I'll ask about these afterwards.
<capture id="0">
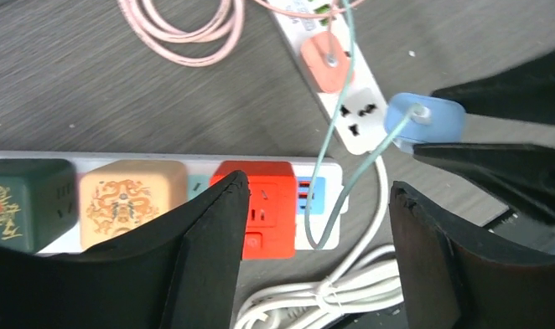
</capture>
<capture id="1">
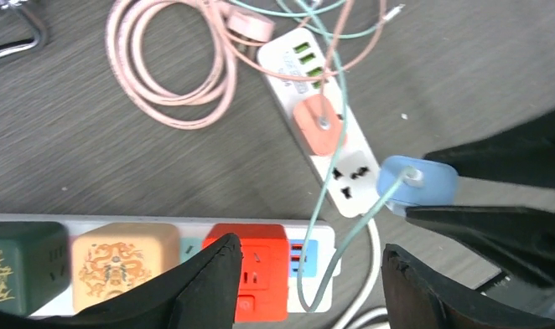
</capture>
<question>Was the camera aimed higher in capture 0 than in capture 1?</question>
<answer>no</answer>
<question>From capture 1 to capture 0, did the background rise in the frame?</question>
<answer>yes</answer>
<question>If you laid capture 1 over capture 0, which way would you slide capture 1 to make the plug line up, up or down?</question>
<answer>up</answer>
